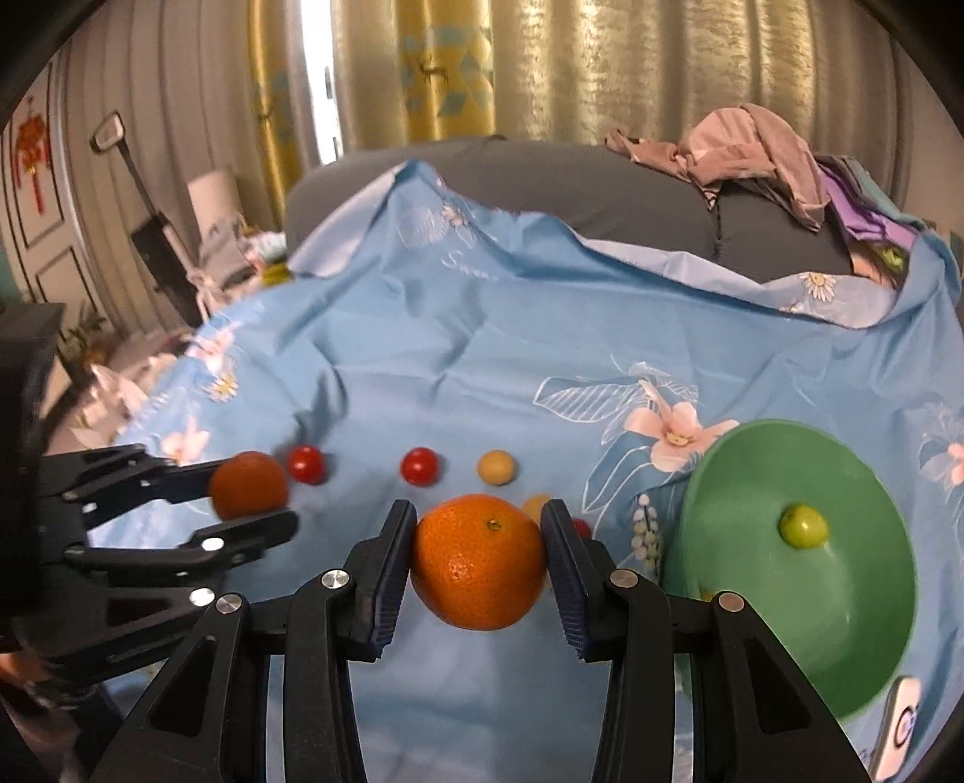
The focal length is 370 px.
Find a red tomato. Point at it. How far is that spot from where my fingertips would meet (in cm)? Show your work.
Where the fingertips would meet: pixel (483, 515), depth ~ 12.9 cm
Red tomato: pixel (420, 466), depth ~ 26.4 cm
Ahead = object depth - fingertip depth = 26.4 - 12.9 = 13.5 cm
Right of the fingertips ~ -4.5 cm
Down from the fingertips ~ 0.2 cm
Total distance = sqrt(ahead**2 + right**2 + down**2) = sqrt(13.5**2 + (-4.5)**2 + 0.2**2) = 14.2 cm
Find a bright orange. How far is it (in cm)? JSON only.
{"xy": [476, 556], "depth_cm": 9.6}
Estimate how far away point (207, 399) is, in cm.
34.5
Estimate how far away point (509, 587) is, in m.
0.095
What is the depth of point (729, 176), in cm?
36.8
